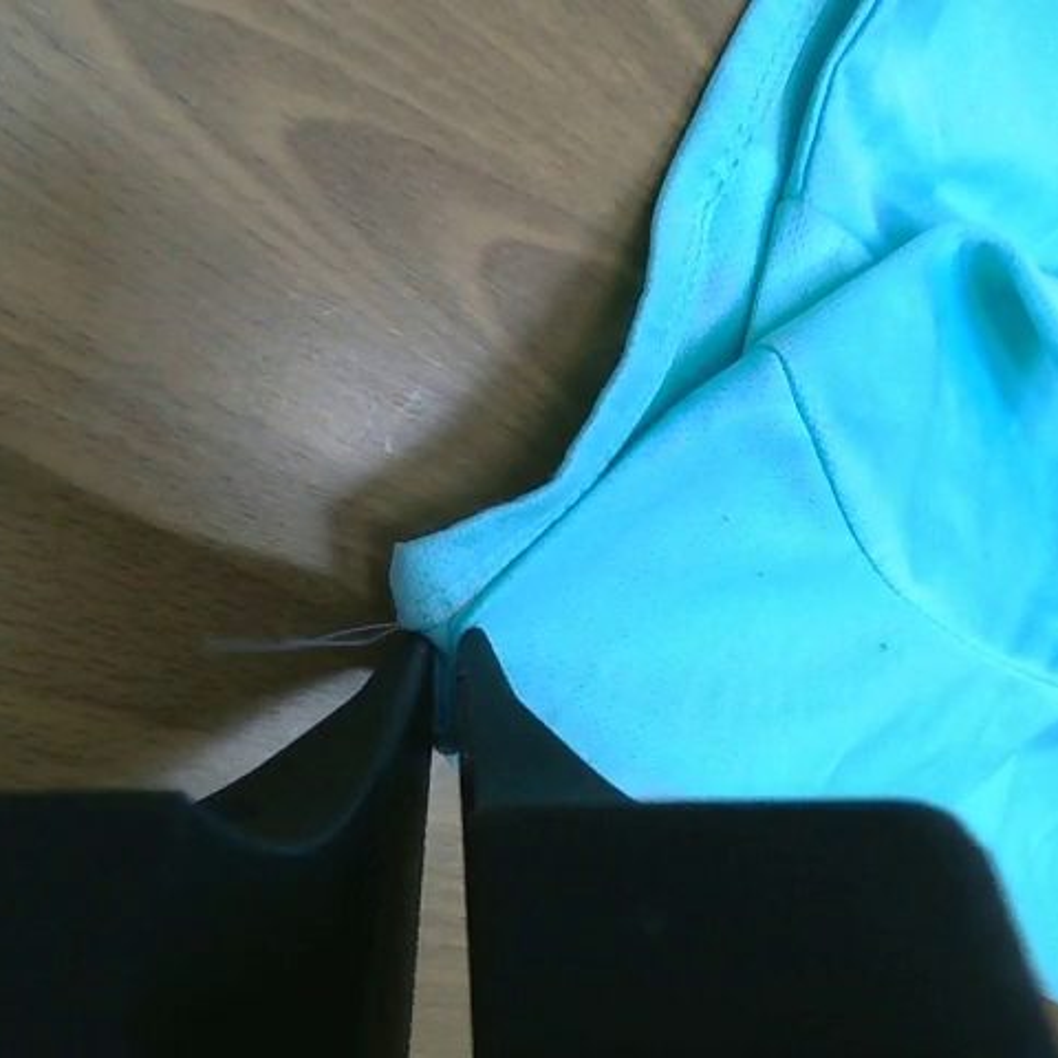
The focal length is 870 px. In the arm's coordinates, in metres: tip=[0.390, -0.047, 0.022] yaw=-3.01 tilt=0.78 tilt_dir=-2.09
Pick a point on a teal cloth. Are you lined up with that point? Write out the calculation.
Teal cloth: pixel (849, 549)
Going straight down, the gripper lands at: (429, 639)
Gap right in the picture ≈ 0.104 m
Gap up in the picture ≈ 0.002 m
Picture right, in the arm's axes = (cos(yaw), sin(yaw)) = (cos(-3.01), sin(-3.01)) = (-0.991, -0.131)
Picture up, in the arm's axes = (-sin(yaw), cos(yaw)) = (0.131, -0.991)
Move = gap right × picture right + gap up × picture up = 0.104 × (-0.991, -0.131) + 0.002 × (0.131, -0.991) = (-0.103, -0.016) m
New position = tip + move = (0.390, -0.047) + (-0.103, -0.016) = (0.287, -0.063) m
Length of the move = √((-0.103)² + (-0.016)²) = 0.104 m
Lined up (within 0.02 m)? 0.104 ≥ 0.02, so no
